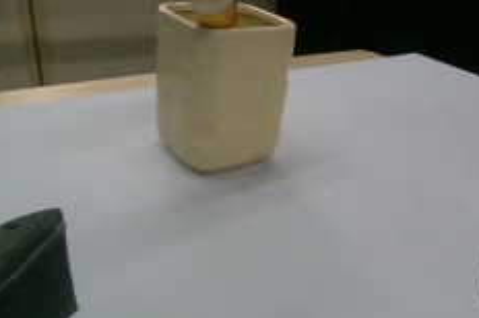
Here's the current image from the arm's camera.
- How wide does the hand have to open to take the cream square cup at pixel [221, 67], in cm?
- 9.6 cm
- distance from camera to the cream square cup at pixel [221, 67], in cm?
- 29.1 cm
